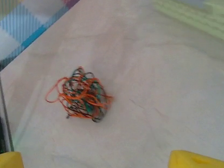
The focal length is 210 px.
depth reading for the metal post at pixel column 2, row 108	47 cm
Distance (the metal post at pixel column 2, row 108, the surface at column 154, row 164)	36 cm
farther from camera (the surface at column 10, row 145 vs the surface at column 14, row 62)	The surface at column 14, row 62
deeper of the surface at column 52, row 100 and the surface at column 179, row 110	The surface at column 52, row 100
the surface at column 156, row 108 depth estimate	30 cm
